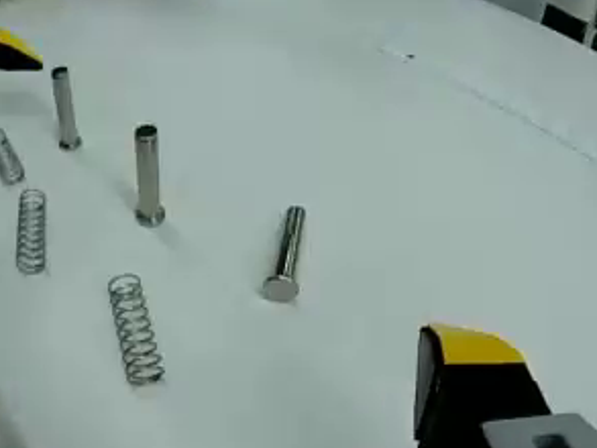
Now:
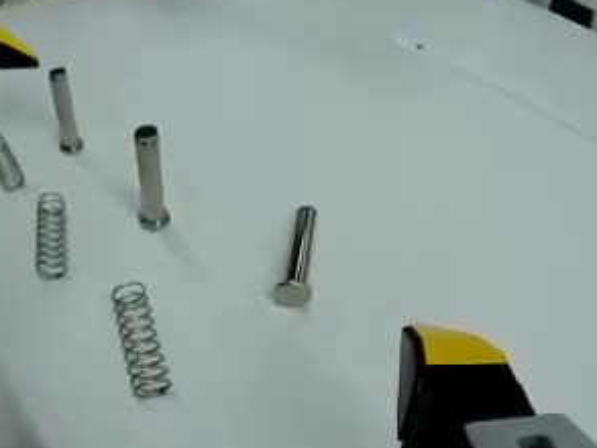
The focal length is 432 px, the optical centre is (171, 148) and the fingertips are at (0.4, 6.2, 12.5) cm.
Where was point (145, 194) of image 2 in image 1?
[143, 191]
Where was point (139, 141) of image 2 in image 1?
[139, 139]
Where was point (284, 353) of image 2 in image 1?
[273, 348]
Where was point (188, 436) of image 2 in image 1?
[181, 427]
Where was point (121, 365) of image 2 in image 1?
[115, 353]
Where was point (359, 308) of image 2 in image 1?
[346, 307]
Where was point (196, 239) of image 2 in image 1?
[192, 235]
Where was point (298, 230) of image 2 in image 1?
[287, 228]
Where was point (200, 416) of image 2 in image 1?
[193, 407]
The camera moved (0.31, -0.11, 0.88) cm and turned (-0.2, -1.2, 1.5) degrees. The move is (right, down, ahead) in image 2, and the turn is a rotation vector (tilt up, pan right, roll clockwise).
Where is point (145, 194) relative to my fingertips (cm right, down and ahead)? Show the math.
In image 1: (143, 191)
Lens distortion: small
With the camera's turn undone = (143, 191) rotated by (0.2, 1.2, -1.5) degrees = (153, 190)
Parallax in x = 153 − 145 = 8 px, too small to triangulate
Depth ≈ 22.1 cm
Right of the camera = (x − centre x) × depth / focal length = (145 − 171) × 22.1 / 432 = -1.3 cm
Down from the camera = (y − centre y) × depth / focal length = (194 − 148) × 22.1 / 432 = 2.4 cm
Offset = (right, down, depth) − fingertips = (-1.3, 2.4, 22.1) − (0.4, 6.2, 12.5) = (-1.7, -3.8, 9.6) cm
Is that point where the fingertips would close? no
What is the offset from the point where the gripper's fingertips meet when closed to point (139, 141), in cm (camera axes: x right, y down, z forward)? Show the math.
In image 1: (139, 139)
Lens distortion: small
With the camera's turn undone = (139, 139) rotated by (0.2, 1.2, -1.5) degrees = (148, 138)
Parallax in x = 148 − 139 = 9 px, too small to triangulate
Depth ≈ 20.2 cm
Right of the camera = (x − centre x) × depth / focal length = (139 − 171) × 20.2 / 432 = -1.5 cm
Down from the camera = (y − centre y) × depth / focal length = (141 − 148) × 20.2 / 432 = -0.3 cm
Offset = (right, down, depth) − fingertips = (-1.5, -0.3, 20.2) − (0.4, 6.2, 12.5) = (-1.9, -6.5, 7.7) cm
Is that point where the fingertips would close? no
